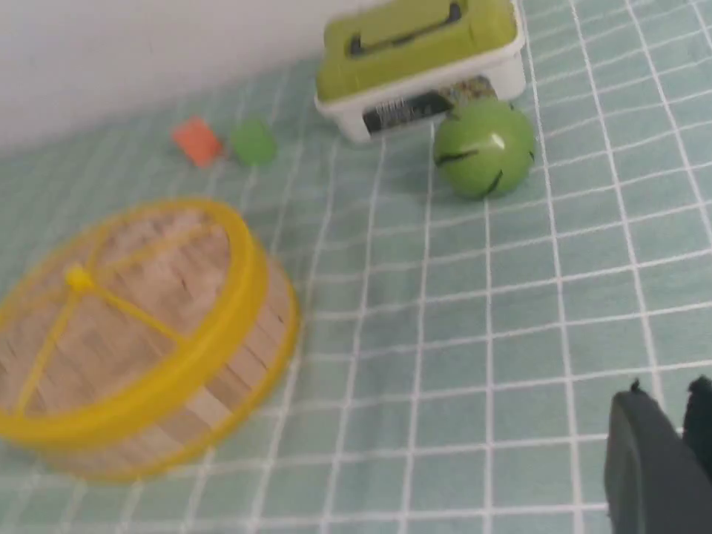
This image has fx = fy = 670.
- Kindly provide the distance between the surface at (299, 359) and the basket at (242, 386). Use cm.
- Around 5.0 cm, point to point.
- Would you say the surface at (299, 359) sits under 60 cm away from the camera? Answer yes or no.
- Yes.
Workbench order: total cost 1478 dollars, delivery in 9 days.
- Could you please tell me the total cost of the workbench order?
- 1478 dollars
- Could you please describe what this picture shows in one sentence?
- A round brown container with yellow bands, a green ball with dark markings, a white box with a green lid, and small red and green pieces sit on a pale green surface with a white grid.
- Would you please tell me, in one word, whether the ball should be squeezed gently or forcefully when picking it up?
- Gently
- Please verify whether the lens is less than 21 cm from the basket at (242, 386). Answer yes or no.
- No.
